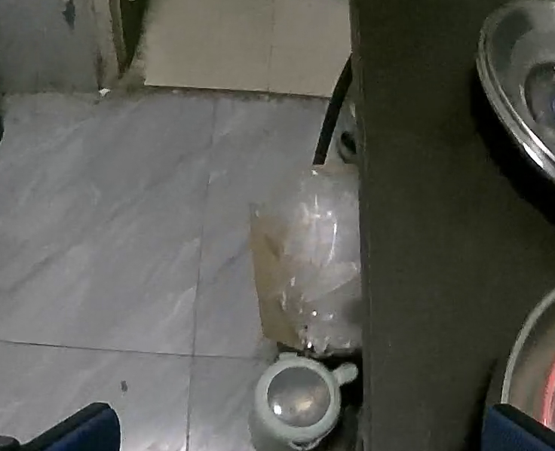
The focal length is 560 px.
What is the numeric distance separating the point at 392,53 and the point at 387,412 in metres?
0.194

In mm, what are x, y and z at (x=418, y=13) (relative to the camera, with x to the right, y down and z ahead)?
(84, -131, 320)

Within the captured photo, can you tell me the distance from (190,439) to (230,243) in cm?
36.8

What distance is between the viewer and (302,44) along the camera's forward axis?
4.311 feet

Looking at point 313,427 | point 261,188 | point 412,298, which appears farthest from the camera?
point 261,188

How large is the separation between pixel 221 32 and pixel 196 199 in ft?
1.554

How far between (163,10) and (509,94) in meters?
1.247

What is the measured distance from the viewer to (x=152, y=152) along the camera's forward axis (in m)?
1.129

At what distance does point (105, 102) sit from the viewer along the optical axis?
1.182 m

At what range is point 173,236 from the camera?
104.4cm

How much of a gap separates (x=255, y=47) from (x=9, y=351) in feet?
2.830

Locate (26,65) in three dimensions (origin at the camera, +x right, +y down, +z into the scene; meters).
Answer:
(-0.547, -0.357, 1.109)

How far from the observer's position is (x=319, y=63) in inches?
50.76

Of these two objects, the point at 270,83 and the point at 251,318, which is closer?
the point at 251,318

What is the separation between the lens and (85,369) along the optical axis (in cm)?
90.8

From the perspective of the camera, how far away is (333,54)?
1309mm

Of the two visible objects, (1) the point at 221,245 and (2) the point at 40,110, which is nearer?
(1) the point at 221,245

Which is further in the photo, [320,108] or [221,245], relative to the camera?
[320,108]

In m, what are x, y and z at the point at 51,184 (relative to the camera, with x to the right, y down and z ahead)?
(-0.457, -0.089, 1.074)

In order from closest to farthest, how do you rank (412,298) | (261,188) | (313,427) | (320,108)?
(412,298) < (313,427) < (261,188) < (320,108)

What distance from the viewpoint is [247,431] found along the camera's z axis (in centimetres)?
88.7

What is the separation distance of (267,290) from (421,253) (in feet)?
1.478

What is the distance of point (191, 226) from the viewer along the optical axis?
3.467 feet
